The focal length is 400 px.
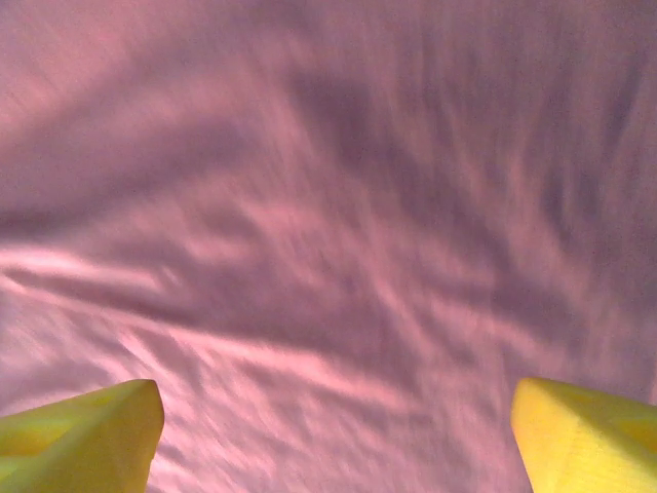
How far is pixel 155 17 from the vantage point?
168 millimetres

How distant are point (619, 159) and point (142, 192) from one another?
0.187 m

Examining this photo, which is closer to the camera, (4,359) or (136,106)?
(136,106)

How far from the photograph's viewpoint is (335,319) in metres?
0.164

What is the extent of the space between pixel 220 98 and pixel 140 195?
5.9cm

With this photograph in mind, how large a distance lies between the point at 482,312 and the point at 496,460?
0.059 metres

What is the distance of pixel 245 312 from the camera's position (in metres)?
0.175

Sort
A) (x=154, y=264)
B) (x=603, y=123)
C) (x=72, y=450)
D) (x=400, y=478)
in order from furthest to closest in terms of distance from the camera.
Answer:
1. (x=154, y=264)
2. (x=400, y=478)
3. (x=603, y=123)
4. (x=72, y=450)

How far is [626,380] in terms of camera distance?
137mm

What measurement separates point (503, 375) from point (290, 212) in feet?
0.336

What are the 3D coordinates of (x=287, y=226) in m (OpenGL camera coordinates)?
(-0.017, 0.010, -0.164)

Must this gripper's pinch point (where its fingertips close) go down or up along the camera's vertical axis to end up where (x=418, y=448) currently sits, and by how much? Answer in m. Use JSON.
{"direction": "down", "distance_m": 0.045}

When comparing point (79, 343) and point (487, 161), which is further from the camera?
point (79, 343)

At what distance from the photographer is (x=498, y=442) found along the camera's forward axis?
152 mm

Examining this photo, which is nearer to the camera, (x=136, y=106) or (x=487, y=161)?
(x=487, y=161)

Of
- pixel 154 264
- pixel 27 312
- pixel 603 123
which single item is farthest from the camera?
pixel 27 312

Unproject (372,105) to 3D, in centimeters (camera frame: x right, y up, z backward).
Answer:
(1.6, 5.4, -14.8)

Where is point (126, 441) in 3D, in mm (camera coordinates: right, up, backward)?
(-41, -38, -80)

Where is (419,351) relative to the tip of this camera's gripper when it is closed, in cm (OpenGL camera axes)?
(3.3, -0.5, -6.3)

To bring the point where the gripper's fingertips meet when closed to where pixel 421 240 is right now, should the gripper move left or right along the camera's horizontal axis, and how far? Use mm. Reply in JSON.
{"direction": "right", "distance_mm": 33}

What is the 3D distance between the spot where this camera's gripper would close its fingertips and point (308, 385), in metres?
0.082

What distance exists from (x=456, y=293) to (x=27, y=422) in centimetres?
12.8

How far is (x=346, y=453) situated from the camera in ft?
0.560

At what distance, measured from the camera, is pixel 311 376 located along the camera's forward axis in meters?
0.170

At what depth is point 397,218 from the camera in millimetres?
151

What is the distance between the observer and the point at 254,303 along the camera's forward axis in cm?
17.3
